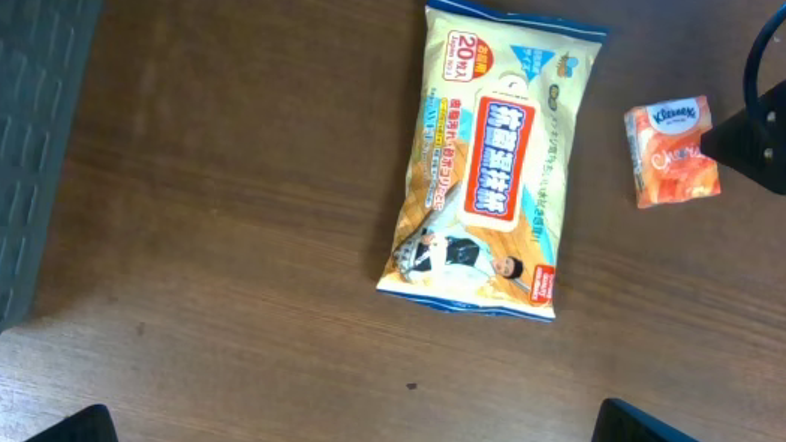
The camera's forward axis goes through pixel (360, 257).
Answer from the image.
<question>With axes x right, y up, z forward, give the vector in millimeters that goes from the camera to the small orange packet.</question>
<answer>(236, 63, 358)</answer>
